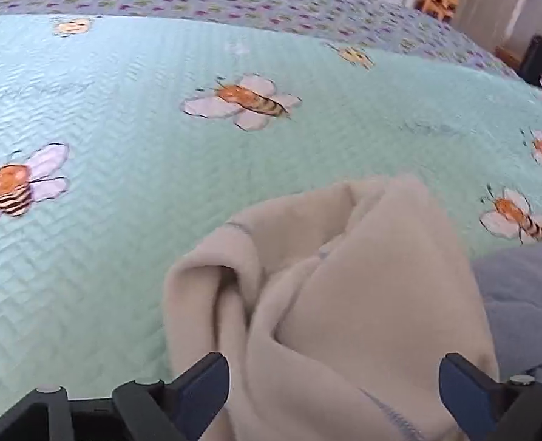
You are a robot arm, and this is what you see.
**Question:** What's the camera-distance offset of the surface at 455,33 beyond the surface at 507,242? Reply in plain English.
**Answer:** Around 94.6 centimeters deeper.

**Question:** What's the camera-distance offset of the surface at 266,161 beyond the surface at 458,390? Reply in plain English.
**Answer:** Around 38.0 centimeters deeper.

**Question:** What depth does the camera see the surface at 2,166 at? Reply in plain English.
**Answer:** Estimated at 40.7 centimeters.

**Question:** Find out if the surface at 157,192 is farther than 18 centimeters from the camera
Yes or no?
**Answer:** yes

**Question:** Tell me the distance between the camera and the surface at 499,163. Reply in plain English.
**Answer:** Roughly 61.9 centimeters from the viewpoint.

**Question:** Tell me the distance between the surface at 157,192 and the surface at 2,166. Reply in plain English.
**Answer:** Approximately 17.7 centimeters.

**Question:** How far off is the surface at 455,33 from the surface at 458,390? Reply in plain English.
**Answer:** About 158.8 centimeters apart.

